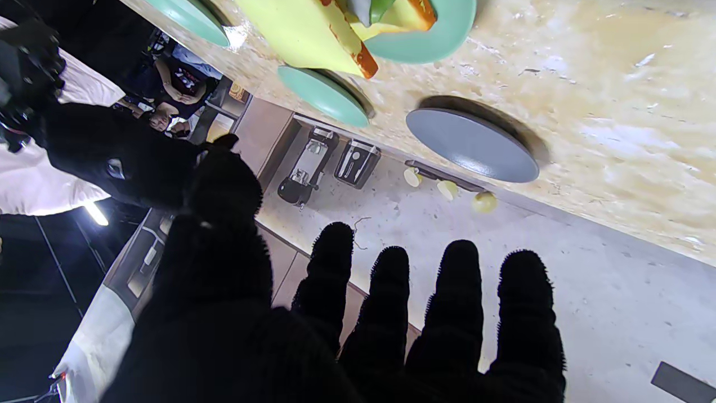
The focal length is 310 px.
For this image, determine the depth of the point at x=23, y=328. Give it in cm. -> 237.7 centimetres
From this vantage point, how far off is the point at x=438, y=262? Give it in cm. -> 62.8 centimetres
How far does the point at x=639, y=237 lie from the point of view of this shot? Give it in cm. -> 44.2 centimetres
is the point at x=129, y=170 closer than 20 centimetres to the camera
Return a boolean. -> false
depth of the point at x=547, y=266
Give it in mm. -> 544 millimetres
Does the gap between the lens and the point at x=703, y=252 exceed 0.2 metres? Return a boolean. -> true
